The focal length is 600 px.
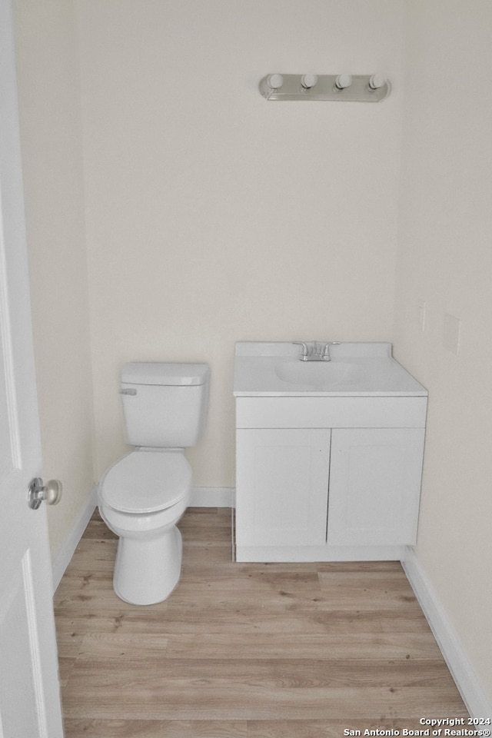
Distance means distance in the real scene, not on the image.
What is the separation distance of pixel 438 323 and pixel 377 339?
0.70 m

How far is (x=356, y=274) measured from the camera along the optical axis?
284cm

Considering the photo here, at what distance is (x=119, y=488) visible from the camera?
91.5 inches

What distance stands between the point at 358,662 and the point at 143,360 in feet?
5.34

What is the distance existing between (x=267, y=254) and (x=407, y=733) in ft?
6.42

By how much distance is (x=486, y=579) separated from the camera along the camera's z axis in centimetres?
177

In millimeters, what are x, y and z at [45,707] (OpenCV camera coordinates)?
(-442, 747, 1330)

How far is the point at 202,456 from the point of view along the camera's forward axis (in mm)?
3057

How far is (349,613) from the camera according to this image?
90.4 inches

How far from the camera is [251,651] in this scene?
6.88 ft

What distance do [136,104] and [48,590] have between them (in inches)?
83.9

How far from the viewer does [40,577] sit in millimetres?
1288

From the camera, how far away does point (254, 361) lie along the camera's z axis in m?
2.82

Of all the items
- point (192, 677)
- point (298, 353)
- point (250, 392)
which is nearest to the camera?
point (192, 677)

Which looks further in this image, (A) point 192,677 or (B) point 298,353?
(B) point 298,353

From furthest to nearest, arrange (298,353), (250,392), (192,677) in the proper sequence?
(298,353)
(250,392)
(192,677)

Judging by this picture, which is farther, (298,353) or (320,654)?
(298,353)

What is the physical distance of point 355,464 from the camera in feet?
7.98

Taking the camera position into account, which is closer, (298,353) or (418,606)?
(418,606)

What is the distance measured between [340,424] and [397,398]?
0.81 ft

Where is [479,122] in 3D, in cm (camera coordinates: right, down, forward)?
(71, -75, 184)

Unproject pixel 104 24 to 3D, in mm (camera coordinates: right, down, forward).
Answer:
(-611, -1486, 2600)

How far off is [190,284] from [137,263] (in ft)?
0.87
